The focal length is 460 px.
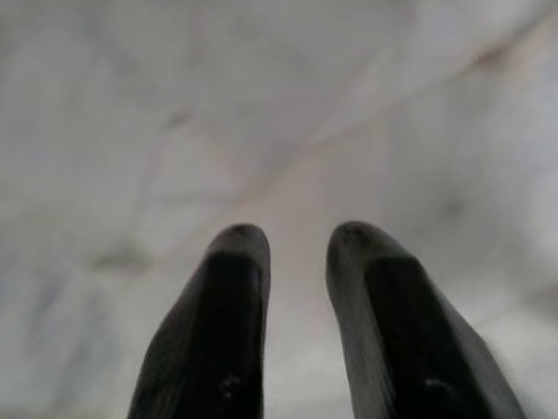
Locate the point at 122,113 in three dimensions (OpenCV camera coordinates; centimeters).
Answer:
(-27.7, -17.0, 79.8)

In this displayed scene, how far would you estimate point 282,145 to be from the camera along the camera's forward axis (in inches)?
30.60

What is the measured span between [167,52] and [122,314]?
46.5cm

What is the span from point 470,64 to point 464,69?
0.037 ft

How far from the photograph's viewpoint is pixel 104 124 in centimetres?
79.9

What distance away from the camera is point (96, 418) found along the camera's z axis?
79.4 cm

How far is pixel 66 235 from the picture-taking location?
0.80m

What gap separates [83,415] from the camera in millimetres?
797

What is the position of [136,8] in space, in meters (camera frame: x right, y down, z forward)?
(-0.253, -0.357, 0.800)

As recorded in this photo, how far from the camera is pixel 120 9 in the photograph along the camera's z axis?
801 millimetres

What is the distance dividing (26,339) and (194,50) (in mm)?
599

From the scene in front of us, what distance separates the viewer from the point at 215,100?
0.79 m

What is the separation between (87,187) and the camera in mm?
798

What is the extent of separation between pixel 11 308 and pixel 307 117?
630mm

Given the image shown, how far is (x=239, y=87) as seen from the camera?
791 millimetres

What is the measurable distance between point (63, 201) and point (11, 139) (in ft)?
0.50

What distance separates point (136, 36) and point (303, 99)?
31.7 cm

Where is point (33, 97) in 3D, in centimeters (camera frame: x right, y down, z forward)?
(-44.5, -20.3, 81.0)
